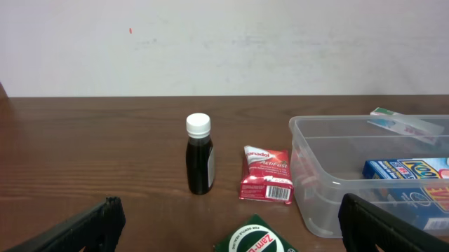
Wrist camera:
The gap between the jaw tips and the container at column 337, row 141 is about 10.6 inches.
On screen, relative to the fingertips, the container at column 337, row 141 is higher.
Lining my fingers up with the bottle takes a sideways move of 1.3 inches left.
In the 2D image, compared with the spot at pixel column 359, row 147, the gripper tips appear lower.
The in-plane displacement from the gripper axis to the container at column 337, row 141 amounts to 6.1 inches right and 3.3 inches down.
